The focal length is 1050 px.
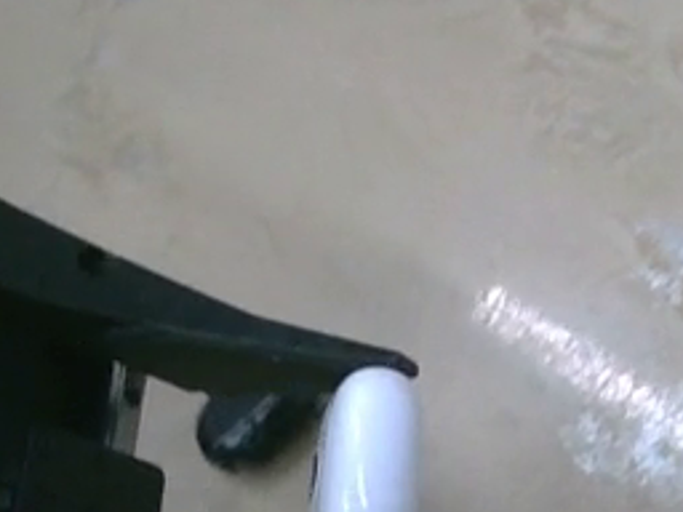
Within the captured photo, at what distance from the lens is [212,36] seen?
571 mm

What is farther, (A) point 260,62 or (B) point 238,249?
(A) point 260,62

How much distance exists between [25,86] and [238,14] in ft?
0.428

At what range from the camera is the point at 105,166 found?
567 millimetres

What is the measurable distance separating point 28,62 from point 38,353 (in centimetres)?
38.1

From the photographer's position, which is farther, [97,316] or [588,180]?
[588,180]

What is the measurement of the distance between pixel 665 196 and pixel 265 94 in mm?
210

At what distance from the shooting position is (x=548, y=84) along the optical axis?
0.469 metres

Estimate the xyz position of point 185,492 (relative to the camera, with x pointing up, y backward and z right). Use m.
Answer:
(-0.104, -0.468, -0.068)

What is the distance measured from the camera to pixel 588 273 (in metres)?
0.423

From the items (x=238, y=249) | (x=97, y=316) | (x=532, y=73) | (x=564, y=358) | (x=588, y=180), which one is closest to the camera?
(x=97, y=316)

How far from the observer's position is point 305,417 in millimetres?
443

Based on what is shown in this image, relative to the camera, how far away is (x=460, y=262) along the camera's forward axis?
1.485 ft

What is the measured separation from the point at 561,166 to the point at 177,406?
202 mm

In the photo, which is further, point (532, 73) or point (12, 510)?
point (532, 73)

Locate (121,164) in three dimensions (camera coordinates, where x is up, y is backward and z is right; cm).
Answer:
(4.4, -56.3, -10.7)

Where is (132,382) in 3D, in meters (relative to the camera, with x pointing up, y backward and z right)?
(-0.036, -0.308, -0.058)

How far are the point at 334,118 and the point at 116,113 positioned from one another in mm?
129

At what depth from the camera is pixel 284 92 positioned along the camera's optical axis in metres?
0.535

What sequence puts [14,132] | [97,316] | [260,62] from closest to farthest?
[97,316]
[260,62]
[14,132]

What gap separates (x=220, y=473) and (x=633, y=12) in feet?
0.885

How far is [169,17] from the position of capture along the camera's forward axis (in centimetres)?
59.0

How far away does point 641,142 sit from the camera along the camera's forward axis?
437 millimetres
